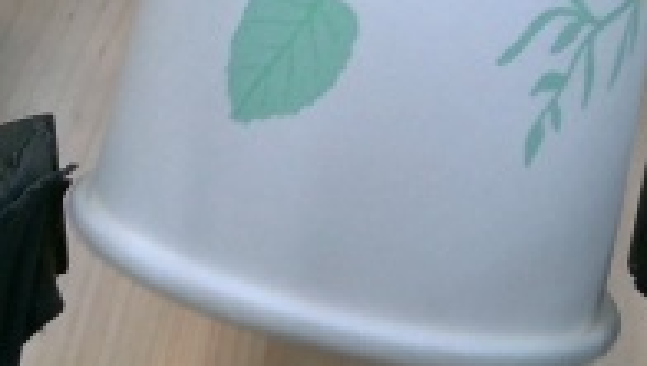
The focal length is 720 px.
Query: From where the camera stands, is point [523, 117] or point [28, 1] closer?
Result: Point [523, 117].
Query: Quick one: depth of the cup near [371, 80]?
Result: Approx. 0.071 meters.
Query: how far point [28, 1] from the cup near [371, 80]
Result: Approx. 0.198 meters.
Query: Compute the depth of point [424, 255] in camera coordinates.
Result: Approx. 0.074 meters.
